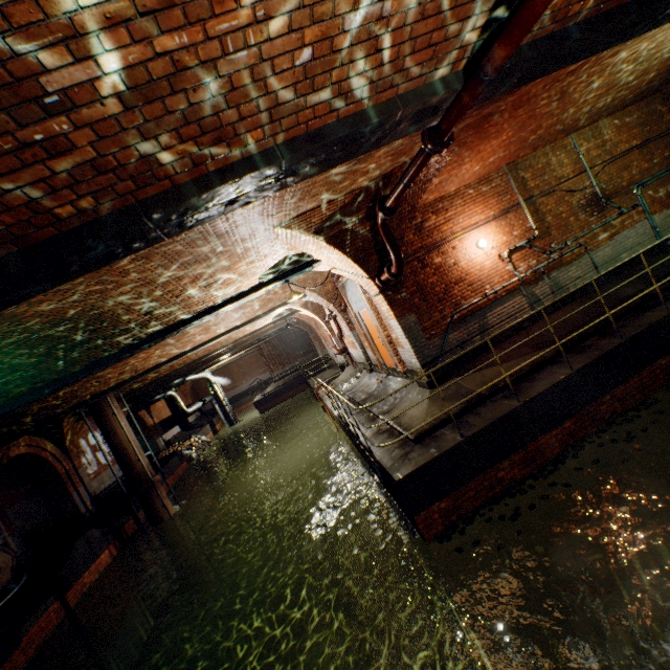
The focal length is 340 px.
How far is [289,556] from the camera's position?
14766mm

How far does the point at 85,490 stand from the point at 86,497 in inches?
14.1

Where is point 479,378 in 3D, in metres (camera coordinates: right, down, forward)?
(3.30, 0.99, 7.63)

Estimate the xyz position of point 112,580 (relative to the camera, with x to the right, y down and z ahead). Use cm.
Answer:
(-798, 881, 1202)

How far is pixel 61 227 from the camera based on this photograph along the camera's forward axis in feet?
8.57

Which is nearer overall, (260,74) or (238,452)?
(260,74)

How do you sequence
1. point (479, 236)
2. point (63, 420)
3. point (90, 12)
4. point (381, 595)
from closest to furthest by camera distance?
point (90, 12)
point (479, 236)
point (381, 595)
point (63, 420)

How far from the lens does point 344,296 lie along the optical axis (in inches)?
461

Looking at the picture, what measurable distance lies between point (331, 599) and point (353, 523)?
312cm

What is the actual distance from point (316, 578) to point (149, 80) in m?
14.7

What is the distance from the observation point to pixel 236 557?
16.5m

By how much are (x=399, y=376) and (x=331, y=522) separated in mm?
8910

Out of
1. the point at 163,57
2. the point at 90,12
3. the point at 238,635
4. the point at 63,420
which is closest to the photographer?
the point at 90,12

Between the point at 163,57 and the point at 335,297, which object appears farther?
the point at 335,297

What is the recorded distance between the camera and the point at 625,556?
6.28 metres

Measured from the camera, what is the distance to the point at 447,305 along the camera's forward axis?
8.38 m

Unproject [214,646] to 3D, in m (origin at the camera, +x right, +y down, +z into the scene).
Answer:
(-4.17, 10.75, 11.56)

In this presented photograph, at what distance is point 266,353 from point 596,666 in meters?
28.9

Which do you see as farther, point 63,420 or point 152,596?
point 63,420

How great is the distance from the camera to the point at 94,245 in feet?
9.13

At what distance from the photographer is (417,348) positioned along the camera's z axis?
8.01 metres

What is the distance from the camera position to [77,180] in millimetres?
2354

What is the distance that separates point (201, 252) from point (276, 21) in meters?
3.72
